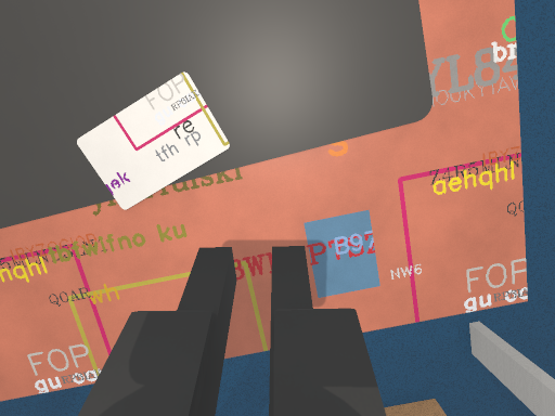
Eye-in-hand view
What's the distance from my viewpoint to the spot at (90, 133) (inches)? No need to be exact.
7 in.

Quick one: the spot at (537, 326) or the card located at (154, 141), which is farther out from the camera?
The spot at (537, 326).

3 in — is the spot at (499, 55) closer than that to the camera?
No.

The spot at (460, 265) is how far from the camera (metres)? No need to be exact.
0.19 m.

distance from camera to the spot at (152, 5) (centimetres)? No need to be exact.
16 cm.

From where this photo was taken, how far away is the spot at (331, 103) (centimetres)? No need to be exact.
17 cm.

